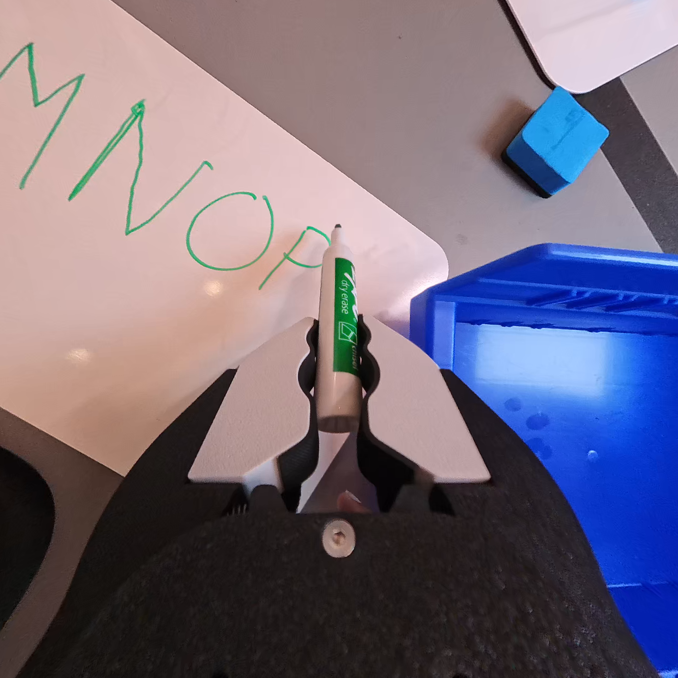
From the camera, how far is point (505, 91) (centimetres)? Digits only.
20.7

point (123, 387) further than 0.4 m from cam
no

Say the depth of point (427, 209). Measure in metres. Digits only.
0.197

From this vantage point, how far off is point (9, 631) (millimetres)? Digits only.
157

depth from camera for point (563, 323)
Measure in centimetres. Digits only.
19.2

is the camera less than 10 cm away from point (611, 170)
no

